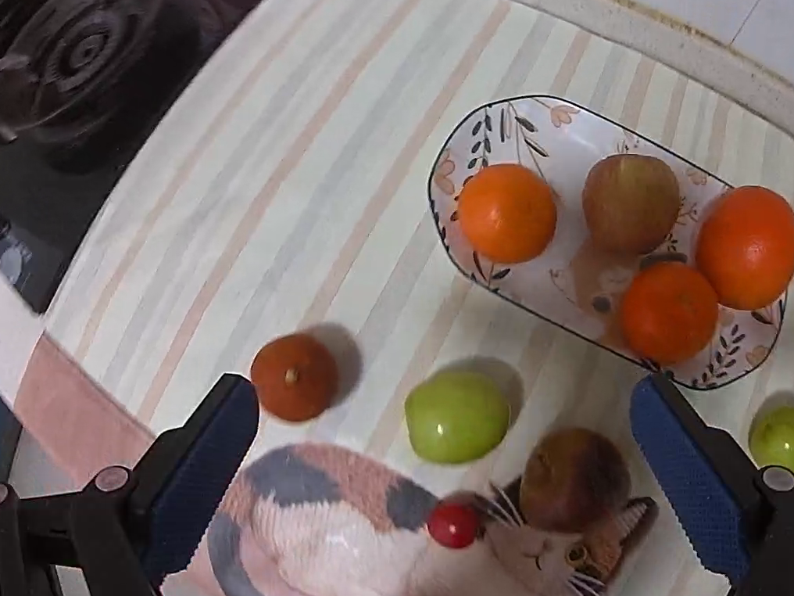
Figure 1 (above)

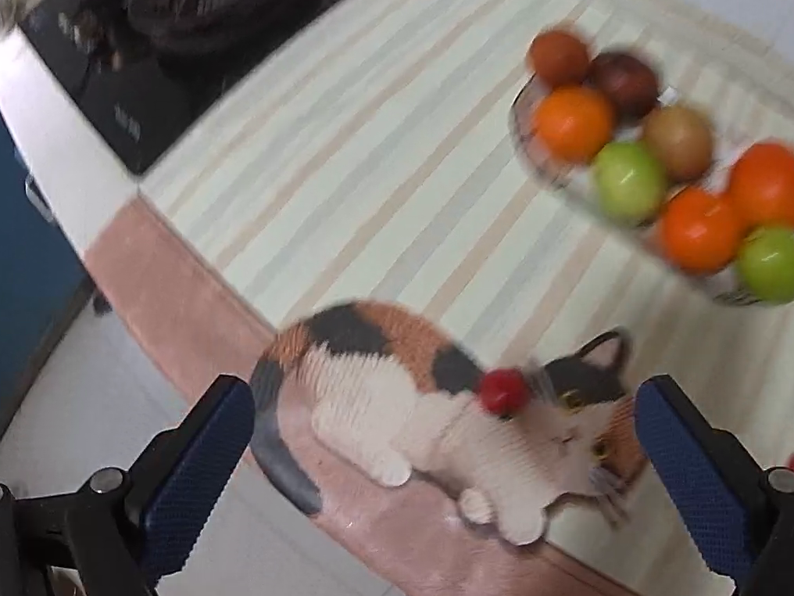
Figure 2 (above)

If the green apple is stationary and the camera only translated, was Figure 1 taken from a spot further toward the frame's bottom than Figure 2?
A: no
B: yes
A
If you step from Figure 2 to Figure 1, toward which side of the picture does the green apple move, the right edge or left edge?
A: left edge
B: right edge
A
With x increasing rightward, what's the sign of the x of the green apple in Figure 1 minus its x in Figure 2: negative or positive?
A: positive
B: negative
B
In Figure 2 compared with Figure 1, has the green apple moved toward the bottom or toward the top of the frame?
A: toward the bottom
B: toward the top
B
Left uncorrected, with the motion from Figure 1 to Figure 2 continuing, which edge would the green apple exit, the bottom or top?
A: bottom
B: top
B
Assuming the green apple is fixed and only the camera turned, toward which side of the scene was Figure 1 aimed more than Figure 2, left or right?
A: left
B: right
B
